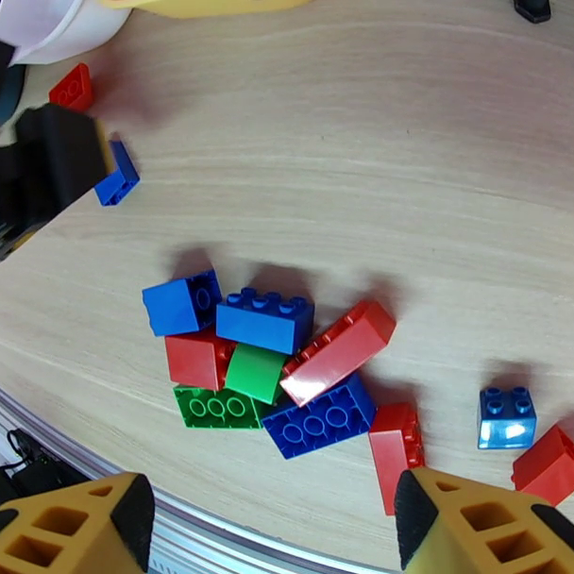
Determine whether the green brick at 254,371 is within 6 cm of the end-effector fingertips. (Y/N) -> N
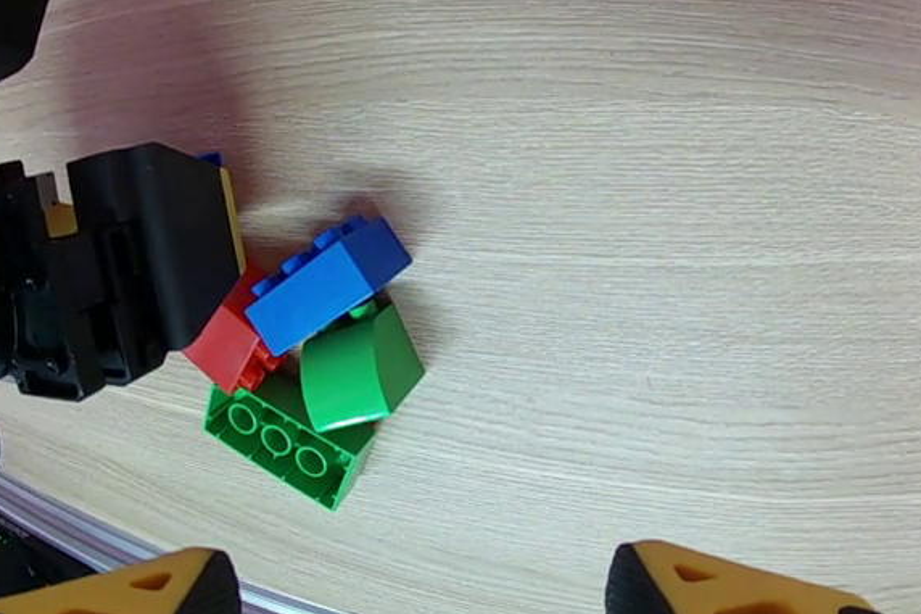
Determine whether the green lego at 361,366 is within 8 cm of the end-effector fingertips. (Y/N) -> N
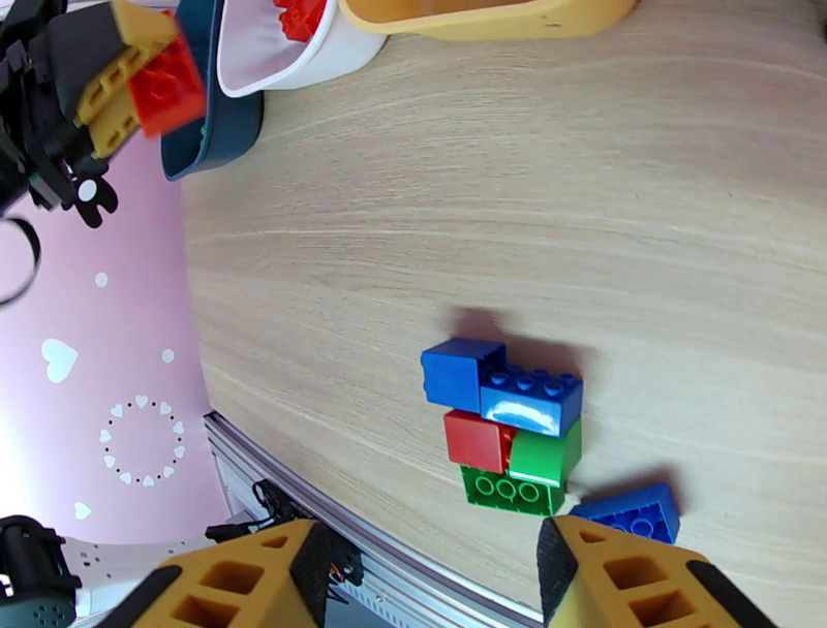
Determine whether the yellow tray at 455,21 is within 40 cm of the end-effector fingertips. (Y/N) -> Y
